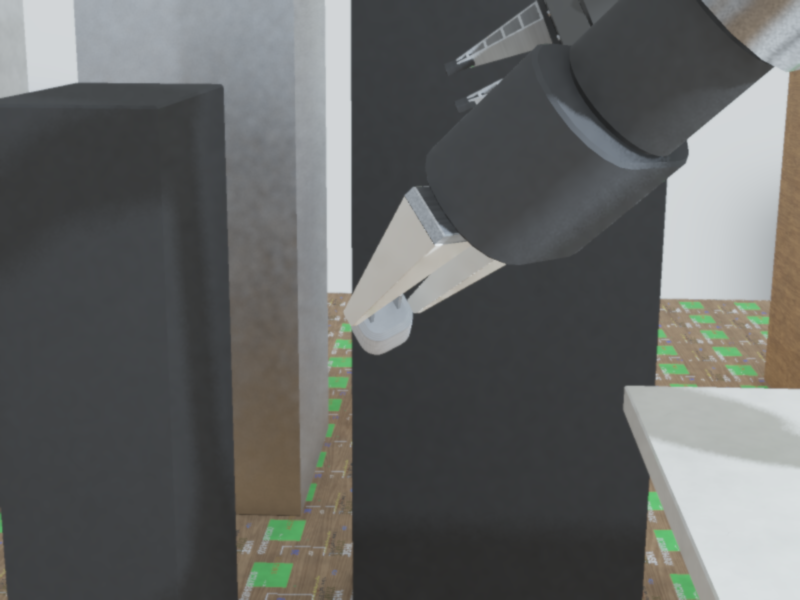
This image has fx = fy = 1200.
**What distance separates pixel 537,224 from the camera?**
That's 420 millimetres.

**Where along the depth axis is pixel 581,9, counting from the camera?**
It's roughly 955 millimetres from the lens.

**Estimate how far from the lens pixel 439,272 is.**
Close to 510 millimetres.

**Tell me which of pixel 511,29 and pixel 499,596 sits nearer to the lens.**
It looks like pixel 511,29 is nearer.

